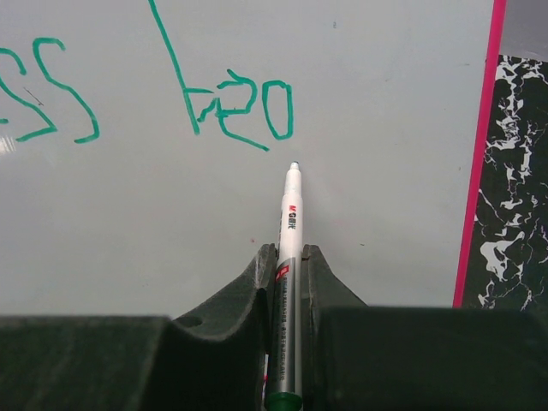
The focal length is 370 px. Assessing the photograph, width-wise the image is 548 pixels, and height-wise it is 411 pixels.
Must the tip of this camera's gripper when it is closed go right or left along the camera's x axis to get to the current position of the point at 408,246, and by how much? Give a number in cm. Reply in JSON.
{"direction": "right", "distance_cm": 7.7}

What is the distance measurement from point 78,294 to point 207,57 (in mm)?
186

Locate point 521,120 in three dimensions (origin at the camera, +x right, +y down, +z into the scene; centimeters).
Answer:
(28.5, -9.9, 40.2)

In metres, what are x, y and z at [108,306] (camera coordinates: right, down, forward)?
(-0.115, 0.070, 0.269)

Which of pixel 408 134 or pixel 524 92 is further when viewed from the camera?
pixel 524 92

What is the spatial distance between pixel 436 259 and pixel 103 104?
21.0cm

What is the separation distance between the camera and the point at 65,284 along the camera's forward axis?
26.3 cm

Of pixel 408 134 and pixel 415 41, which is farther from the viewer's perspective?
pixel 408 134

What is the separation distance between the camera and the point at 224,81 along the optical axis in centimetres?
18.9

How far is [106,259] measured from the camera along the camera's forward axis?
0.818 ft

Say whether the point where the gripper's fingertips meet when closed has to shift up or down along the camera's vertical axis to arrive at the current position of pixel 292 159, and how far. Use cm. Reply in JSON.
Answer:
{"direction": "up", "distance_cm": 4.4}

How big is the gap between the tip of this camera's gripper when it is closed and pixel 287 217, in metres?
0.017

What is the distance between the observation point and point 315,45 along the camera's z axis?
0.579 ft

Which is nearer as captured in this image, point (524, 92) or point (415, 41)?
point (415, 41)

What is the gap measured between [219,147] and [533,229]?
1.042ft

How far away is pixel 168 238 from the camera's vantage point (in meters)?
0.237

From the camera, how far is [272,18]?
0.569 feet

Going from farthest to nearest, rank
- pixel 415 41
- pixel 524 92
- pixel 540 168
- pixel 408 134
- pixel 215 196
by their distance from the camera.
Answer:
pixel 524 92 > pixel 540 168 > pixel 215 196 > pixel 408 134 > pixel 415 41

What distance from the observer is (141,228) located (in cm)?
23.5

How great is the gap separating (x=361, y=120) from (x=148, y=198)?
0.130m

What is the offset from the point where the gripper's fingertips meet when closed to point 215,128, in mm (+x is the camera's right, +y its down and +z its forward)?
(-37, -60, 52)

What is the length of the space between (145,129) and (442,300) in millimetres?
212

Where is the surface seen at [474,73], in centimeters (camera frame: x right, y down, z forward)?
(9.8, -6.5, 17.3)

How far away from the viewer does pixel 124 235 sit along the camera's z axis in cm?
23.9

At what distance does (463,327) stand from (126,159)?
0.691 ft

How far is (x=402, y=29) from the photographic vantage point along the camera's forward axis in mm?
168

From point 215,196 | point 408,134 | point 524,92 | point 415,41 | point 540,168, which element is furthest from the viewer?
point 524,92
